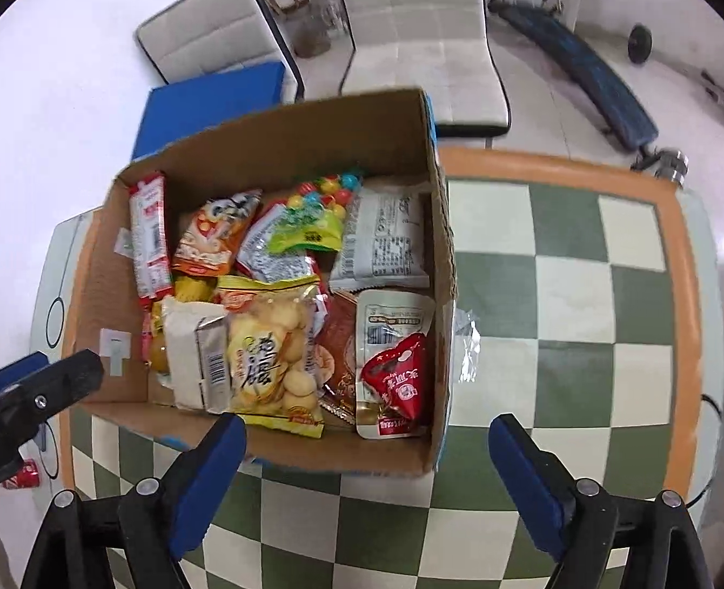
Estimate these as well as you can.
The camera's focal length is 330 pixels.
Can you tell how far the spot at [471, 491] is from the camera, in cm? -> About 22.5 cm.
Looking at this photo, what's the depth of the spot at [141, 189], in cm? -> About 28.6 cm.
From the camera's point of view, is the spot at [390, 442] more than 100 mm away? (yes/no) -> Yes.
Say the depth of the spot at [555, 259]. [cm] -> About 25.7 cm.
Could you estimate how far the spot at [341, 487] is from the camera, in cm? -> About 24.8 cm.
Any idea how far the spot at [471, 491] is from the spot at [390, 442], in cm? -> About 9.3 cm.
